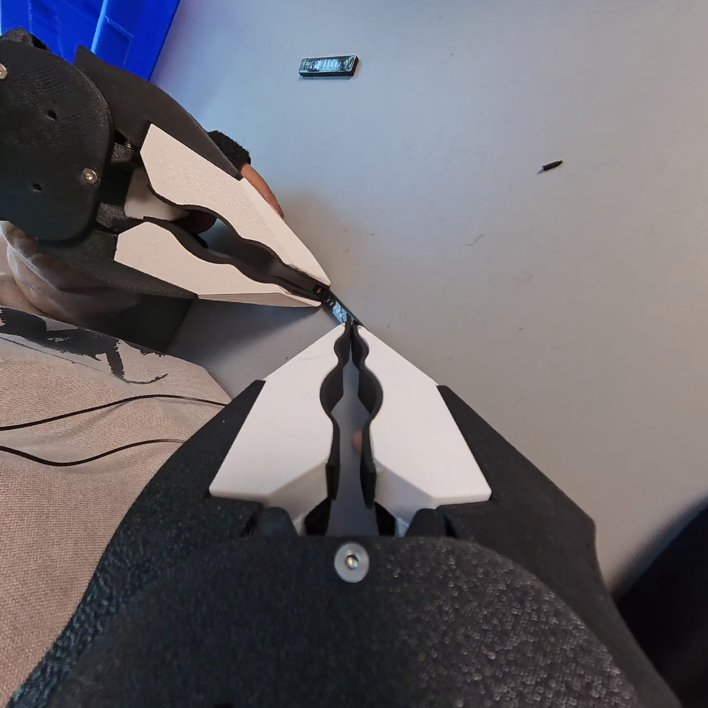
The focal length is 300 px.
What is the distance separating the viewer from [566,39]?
4.20 inches

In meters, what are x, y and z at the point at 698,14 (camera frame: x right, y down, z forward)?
(0.102, -0.100, 0.087)

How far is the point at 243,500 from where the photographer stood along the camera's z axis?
6.3cm

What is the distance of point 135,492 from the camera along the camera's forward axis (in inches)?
6.08

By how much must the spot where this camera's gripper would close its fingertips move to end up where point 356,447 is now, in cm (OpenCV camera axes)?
(0.1, 6.4, 0.5)

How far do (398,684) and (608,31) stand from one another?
7.15 inches

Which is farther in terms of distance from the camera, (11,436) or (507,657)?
(11,436)

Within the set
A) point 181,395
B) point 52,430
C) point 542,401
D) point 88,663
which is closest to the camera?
point 88,663

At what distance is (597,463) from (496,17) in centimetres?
17.7

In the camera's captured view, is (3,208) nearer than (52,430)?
Yes

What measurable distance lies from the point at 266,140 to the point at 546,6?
170mm

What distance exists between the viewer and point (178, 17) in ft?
0.99

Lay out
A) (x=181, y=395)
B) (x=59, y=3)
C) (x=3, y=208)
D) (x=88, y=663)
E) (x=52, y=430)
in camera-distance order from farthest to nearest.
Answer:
1. (x=59, y=3)
2. (x=181, y=395)
3. (x=52, y=430)
4. (x=3, y=208)
5. (x=88, y=663)

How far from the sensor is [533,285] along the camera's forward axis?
11.2 centimetres

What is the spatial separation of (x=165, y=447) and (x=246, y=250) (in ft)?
0.46

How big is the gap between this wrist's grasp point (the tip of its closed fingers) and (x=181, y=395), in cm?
13.6

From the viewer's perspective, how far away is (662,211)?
0.09 metres

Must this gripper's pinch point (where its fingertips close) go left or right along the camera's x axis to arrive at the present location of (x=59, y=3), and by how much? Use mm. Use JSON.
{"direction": "left", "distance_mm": 412}

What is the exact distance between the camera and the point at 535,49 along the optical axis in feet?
0.37

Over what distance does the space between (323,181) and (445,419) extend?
16.0cm

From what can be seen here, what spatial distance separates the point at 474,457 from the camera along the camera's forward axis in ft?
0.24

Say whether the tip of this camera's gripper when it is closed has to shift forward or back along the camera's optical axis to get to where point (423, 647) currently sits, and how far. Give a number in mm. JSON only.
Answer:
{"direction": "back", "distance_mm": 112}

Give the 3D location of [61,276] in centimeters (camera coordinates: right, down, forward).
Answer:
(-19.1, -5.1, 19.4)

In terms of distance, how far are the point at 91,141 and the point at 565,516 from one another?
207mm

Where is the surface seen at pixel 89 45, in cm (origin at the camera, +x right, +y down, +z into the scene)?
(-38.2, -44.6, 42.9)

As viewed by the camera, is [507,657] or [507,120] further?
[507,120]

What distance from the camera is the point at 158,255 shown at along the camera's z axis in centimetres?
14.6
